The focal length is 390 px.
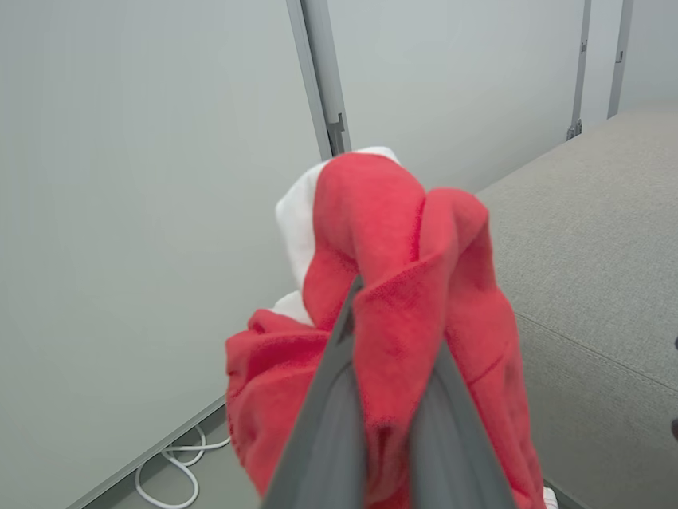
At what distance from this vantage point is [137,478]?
753mm

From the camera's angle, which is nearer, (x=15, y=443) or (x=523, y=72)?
(x=15, y=443)

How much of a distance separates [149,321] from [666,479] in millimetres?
689

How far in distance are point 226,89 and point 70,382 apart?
484 mm

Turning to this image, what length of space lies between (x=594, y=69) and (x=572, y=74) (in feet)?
0.26

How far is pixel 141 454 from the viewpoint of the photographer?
70.7 cm

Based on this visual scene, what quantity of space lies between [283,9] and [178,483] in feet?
2.71

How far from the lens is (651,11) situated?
38.62 inches

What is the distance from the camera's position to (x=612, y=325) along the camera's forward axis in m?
0.36

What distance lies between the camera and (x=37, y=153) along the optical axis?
50.5 cm

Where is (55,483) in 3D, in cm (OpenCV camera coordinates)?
(-42.9, 34.7, 63.2)

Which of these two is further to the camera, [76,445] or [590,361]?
[76,445]

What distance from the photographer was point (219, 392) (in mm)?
771

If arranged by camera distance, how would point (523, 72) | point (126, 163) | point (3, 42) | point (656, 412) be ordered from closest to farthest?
point (656, 412) < point (3, 42) < point (126, 163) < point (523, 72)

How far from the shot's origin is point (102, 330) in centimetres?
61.1

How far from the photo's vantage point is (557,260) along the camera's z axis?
0.45m

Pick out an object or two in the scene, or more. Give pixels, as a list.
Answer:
- cloth (397, 298)

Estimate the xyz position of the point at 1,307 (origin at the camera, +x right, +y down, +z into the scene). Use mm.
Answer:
(-417, 66, 529)
